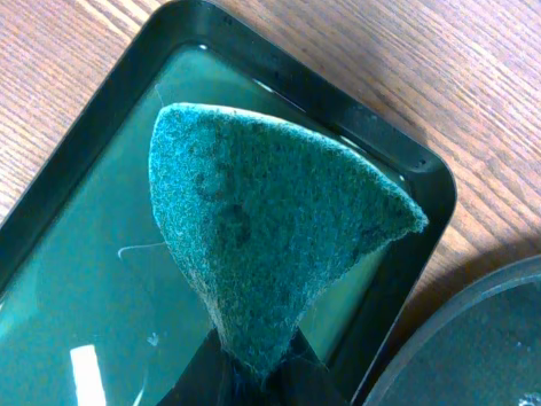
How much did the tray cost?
The photo can't tell.
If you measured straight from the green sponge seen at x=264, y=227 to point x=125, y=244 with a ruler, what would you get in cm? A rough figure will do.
15
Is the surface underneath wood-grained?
Yes, it is.
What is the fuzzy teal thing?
It looks like a sponge or a piece of cloth, pinched at one end.
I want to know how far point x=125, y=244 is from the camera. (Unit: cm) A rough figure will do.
21
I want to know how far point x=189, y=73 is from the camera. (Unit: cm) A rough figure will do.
22
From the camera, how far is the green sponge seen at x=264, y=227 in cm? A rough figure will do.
8
